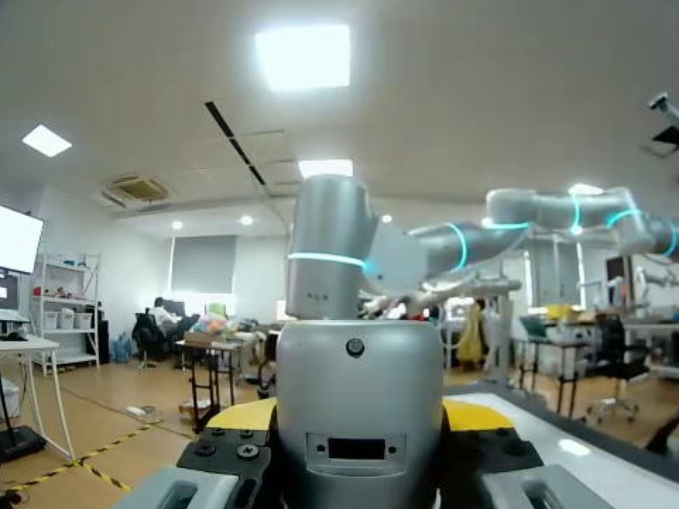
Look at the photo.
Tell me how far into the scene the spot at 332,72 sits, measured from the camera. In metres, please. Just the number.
1.815
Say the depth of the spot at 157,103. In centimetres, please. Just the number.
194.5
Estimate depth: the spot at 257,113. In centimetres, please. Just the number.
233.3
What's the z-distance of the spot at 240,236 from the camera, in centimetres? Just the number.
520.1
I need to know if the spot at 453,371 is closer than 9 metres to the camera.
yes
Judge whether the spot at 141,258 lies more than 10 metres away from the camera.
no
